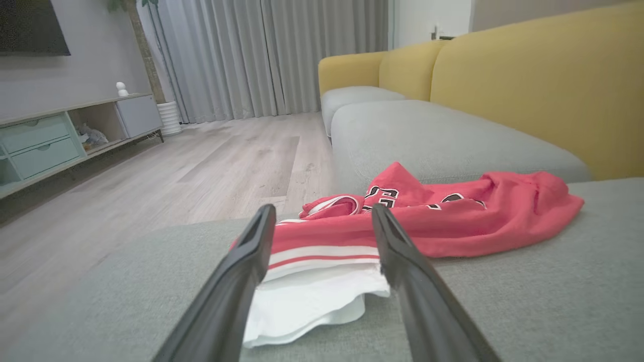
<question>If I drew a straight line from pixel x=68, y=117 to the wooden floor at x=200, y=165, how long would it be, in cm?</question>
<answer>86.1 cm</answer>
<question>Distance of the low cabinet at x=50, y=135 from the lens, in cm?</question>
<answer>The depth is 141.4 cm.</answer>
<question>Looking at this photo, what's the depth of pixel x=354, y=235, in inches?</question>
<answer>Pixel x=354, y=235 sits about 9.4 in away.</answer>
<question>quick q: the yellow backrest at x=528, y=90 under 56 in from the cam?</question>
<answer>yes</answer>
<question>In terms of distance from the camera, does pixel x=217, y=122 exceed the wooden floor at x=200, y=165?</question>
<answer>yes</answer>
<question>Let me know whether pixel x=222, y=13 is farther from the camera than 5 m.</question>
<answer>no</answer>
